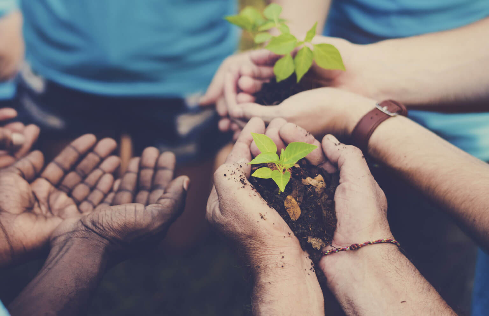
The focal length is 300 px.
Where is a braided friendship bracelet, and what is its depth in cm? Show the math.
Location: (360, 246)
Endpoints: (321, 253), (396, 240)
Apparent size = √((396 − 321)² + (253 − 240)²) = 76 px
Actual size ≈ 6.0 cm
Depth = focal length × actual size ÷ apparent size = 300 × 6.0 ÷ 76 = 23.7 cm
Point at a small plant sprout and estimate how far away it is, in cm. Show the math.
Location: (286, 42)
Endpoints: (227, 16), (343, 69)
Apparent size = √((343 − 227)² + (69 − 16)²) = 128 px
Actual size ≈ 12.1 cm
Depth = focal length × actual size ÷ apparent size = 300 × 12.1 ÷ 128 = 28.4 cm
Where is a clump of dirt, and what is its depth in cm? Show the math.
Location: (304, 205)
Endpoints: (272, 164), (323, 277)
Apparent size = √((323 − 272)² + (277 − 164)²) = 124 px
Actual size ≈ 9.8 cm
Depth = focal length × actual size ÷ apparent size = 300 × 9.8 ÷ 124 = 23.7 cm
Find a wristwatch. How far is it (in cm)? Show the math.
Location: (375, 121)
Endpoints: (352, 141), (398, 102)
Apparent size = √((398 − 352)² + (141 − 102)²) = 60 px
Actual size ≈ 6.2 cm
Depth = focal length × actual size ÷ apparent size = 300 × 6.2 ÷ 60 = 31.0 cm
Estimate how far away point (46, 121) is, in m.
0.373
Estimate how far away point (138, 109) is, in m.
0.406
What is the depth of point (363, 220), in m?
0.239
